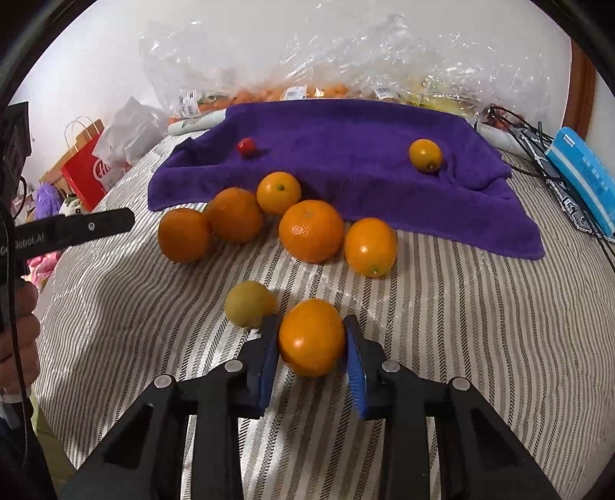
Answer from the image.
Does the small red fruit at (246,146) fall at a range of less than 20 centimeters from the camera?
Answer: no
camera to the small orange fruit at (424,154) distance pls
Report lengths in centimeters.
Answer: 18.3 centimeters
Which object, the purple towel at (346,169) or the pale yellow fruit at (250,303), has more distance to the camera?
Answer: the purple towel
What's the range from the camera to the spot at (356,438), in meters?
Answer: 0.088 meters
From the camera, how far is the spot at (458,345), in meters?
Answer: 0.110 meters
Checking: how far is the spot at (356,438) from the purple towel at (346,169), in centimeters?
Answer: 16.2 centimeters
